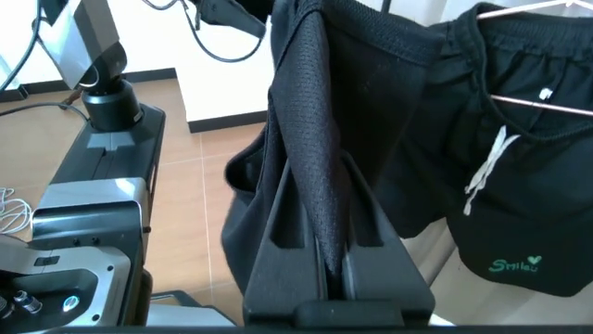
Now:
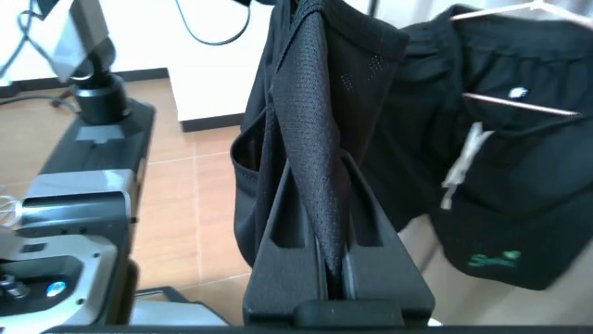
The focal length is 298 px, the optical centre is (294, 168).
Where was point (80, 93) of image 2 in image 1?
[89, 99]
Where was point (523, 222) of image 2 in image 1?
[549, 228]
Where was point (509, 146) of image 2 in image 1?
[537, 151]
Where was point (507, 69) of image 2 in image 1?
[535, 69]
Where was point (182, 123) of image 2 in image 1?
[190, 124]
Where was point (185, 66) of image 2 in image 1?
[192, 66]
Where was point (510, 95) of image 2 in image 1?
[538, 96]
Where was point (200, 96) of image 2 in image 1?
[208, 96]
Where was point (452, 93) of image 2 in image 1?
[475, 95]
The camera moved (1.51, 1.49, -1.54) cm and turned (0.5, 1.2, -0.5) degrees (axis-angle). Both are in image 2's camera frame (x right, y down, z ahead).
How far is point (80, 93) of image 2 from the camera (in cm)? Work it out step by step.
Match in image 1: (89, 99)
Lens distortion: small
Corrected for the turn = (89, 99) rotated by (-0.5, -1.2, 0.5) degrees = (81, 99)
Parallax in y = 99 - 93 = 6 px, too small to triangulate
Depth by eye ≈ 49.8 cm
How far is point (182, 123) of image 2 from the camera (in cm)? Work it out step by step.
Match in image 1: (190, 124)
Lens distortion: small
Corrected for the turn = (190, 124) rotated by (-0.5, -1.2, 0.5) degrees = (183, 125)
Parallax in y = 125 - 123 = 2 px, too small to triangulate
Depth by eye ≈ 171.3 cm
